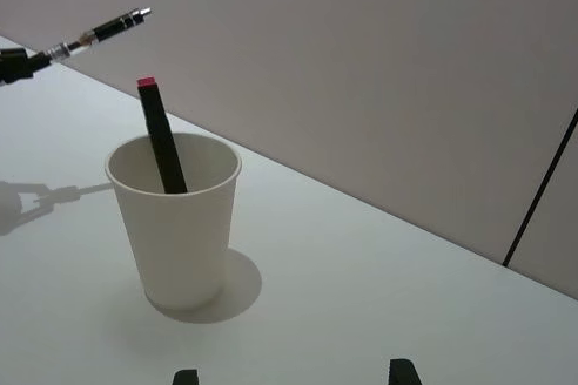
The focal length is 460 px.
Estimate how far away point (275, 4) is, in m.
0.46
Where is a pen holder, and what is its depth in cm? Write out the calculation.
Pixel: (182, 234)
Edges: (121, 213), (229, 229)
Apparent size = sqrt((229 - 121)**2 + (229 - 213)**2) = 109 px
True size ~ 7.5 cm
Distance from the camera = focal length * true size / apparent size = 460 * 7.5 / 109 = 31.7 cm
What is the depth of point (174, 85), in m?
0.63
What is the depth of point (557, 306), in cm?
40.0
